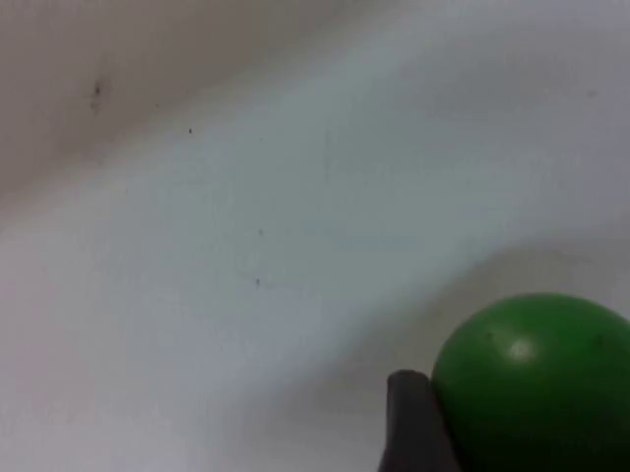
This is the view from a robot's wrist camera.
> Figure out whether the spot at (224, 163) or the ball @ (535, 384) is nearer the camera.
The ball @ (535, 384) is nearer.
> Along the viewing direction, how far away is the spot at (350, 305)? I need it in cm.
About 14.8 centimetres from the camera.
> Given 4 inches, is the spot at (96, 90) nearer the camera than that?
Nope.
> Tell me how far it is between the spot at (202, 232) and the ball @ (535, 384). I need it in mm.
Around 85 millimetres, point to point.
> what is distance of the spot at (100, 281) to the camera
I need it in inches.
I'd estimate 5.8 inches.
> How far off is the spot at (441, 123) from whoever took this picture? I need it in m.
0.152 metres, roughly.
